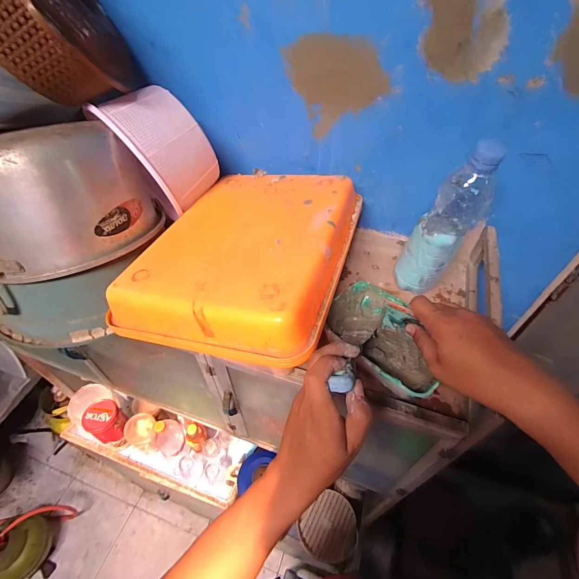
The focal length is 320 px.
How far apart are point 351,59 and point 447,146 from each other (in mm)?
175

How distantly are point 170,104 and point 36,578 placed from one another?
2174 millimetres

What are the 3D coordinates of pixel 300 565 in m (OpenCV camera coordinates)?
(0.050, 1.265, 1.488)

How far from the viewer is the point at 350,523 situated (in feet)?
3.246

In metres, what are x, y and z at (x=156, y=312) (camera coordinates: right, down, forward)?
(-0.152, 0.027, 0.371)

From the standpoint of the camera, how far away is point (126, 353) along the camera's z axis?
0.591m

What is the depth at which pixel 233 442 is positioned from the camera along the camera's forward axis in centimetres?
106.7

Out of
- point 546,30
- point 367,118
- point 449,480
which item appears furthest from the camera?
point 449,480

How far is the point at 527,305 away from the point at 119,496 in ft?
6.781

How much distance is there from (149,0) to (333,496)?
126.2 cm

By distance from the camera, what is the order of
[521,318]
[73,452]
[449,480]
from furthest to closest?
[73,452] → [449,480] → [521,318]

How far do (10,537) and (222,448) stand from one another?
1197mm

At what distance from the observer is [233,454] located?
1.061 m

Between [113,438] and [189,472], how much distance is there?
0.260m

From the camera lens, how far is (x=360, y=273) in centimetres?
56.1

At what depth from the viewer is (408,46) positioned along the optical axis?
393 millimetres

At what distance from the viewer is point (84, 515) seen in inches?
66.23

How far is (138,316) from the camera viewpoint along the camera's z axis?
0.388 meters

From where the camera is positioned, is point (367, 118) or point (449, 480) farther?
point (449, 480)

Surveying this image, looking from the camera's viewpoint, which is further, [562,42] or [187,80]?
[187,80]

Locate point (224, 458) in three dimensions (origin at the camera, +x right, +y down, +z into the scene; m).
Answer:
(-0.209, 0.543, 1.045)

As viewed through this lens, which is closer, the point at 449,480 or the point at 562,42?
the point at 562,42

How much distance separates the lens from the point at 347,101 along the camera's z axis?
0.458 m
